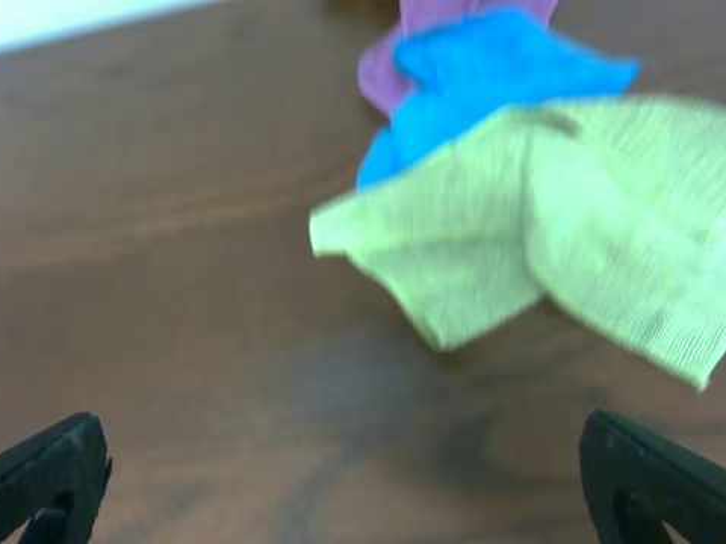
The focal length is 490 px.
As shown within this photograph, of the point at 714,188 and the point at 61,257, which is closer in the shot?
the point at 714,188

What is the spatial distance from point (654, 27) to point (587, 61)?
14.0 centimetres

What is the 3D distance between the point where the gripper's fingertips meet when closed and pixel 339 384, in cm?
19.1

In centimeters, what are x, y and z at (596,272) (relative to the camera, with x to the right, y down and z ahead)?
(13.5, 0.0, 29.2)

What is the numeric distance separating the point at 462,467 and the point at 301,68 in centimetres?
37.3

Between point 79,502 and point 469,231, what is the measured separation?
0.269m

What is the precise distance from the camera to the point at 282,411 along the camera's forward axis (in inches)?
10.91

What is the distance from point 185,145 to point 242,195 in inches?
3.37

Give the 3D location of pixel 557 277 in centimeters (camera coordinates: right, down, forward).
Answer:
(11.1, 0.3, 28.8)

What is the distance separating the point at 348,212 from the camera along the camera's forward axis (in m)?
0.320

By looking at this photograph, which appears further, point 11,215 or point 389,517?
point 11,215

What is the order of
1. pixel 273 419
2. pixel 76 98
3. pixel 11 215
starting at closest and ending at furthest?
pixel 273 419 → pixel 11 215 → pixel 76 98

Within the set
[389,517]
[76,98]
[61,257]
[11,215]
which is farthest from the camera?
[76,98]

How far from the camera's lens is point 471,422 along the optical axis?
0.267m

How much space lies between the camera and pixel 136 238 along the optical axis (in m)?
0.358

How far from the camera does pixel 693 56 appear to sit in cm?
42.0

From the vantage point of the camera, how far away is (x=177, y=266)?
13.37 inches

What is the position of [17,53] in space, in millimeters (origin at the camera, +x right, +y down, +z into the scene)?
(-386, -244, 520)

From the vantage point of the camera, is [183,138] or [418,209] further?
[183,138]

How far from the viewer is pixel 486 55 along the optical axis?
36.2 centimetres

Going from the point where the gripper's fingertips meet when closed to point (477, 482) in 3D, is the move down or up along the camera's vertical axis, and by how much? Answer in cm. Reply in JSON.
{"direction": "down", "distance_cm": 7.2}

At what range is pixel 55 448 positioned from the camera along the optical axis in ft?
0.251

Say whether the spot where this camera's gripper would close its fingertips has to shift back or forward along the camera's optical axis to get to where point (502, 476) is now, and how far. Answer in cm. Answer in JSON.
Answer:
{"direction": "forward", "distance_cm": 15.6}

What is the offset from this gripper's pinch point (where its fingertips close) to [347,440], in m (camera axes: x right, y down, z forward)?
(-0.003, 0.057, 0.171)

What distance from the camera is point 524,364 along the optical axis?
282 millimetres

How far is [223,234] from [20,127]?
10.45 inches

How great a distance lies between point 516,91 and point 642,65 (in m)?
0.155
